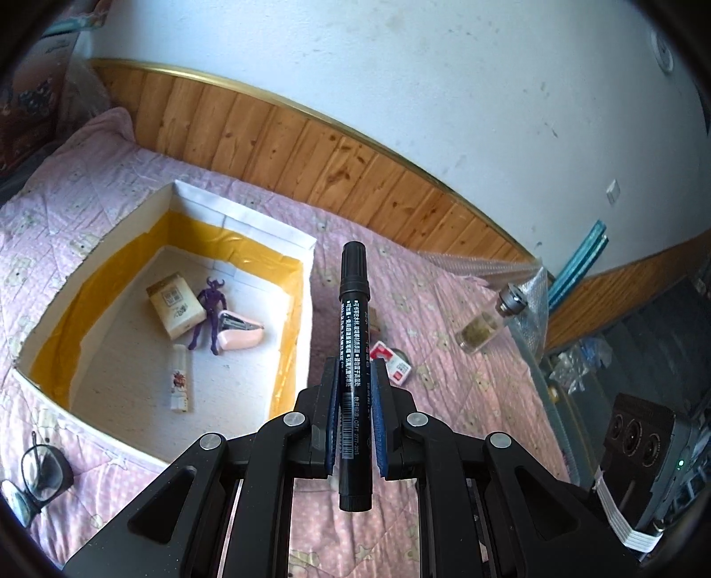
### Farther one, the surface at (432, 461) or the surface at (279, 148)?
The surface at (279, 148) sits farther back.

### Farther one, the surface at (335, 163) or the surface at (135, 254)?
The surface at (335, 163) sits farther back.

### Farther one, the surface at (502, 280) or the surface at (433, 514)?
The surface at (502, 280) sits farther back.

### What distance is the surface at (511, 214) from the camera at in mm? No need to be exact.
Estimated at 758 millimetres.

### The surface at (432, 461) from the surface at (433, 514), distance in mm? No need to be exact.
Just about 18 millimetres.

